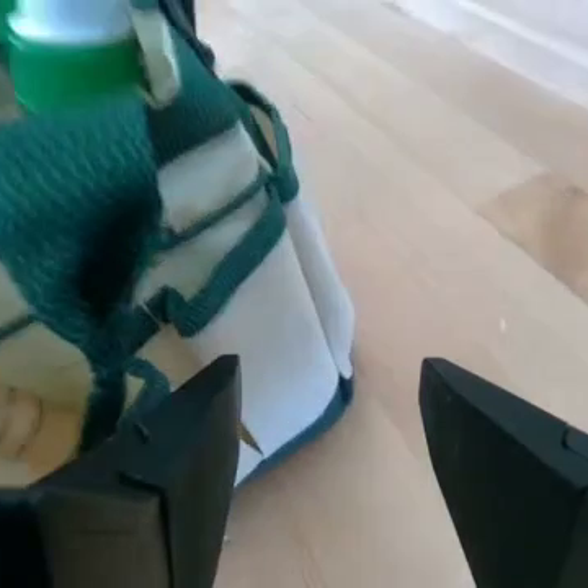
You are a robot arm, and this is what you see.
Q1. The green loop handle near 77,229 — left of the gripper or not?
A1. Yes.

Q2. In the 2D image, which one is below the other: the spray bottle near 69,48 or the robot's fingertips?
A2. The robot's fingertips.

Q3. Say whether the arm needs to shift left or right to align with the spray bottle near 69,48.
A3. Left.

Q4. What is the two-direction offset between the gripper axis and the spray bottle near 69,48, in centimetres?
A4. 5.9 centimetres to the left and 6.5 centimetres up.

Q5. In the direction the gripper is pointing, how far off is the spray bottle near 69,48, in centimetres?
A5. 3.3 centimetres.

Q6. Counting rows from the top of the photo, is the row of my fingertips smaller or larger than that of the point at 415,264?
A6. Larger.

